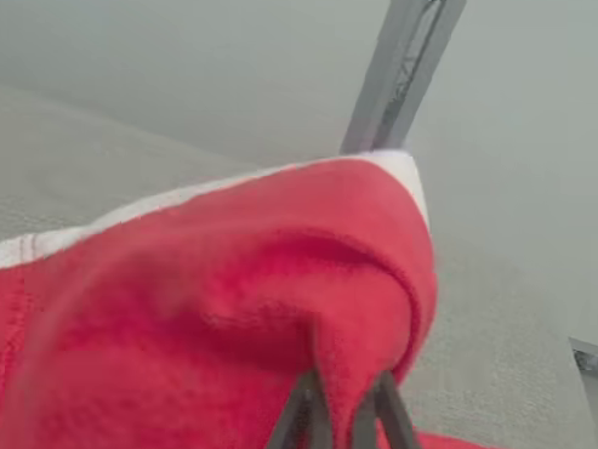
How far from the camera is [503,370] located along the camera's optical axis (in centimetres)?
35.5

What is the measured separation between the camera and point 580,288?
74.9 cm

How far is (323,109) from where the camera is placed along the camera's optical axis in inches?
26.67

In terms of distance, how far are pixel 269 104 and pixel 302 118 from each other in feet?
0.125

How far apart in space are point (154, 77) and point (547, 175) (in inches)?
17.46

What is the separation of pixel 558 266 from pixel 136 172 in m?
0.550

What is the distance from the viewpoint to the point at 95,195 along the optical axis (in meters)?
0.371

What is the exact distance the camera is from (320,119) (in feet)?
2.242

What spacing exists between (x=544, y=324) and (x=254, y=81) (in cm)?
40.7

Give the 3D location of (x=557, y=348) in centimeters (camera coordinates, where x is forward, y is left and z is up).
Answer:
(40.1, -18.1, -8.6)

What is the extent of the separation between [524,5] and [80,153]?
0.428 meters

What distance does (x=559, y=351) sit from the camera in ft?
1.311

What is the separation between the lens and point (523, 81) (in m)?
0.628

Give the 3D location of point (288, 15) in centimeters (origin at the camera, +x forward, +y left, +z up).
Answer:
(63.2, 1.0, 20.2)

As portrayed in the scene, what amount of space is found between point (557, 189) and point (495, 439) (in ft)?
1.489

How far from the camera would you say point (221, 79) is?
68.3cm

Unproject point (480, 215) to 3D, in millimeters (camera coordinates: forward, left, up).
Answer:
(720, -218, 10)

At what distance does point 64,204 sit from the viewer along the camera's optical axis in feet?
1.169
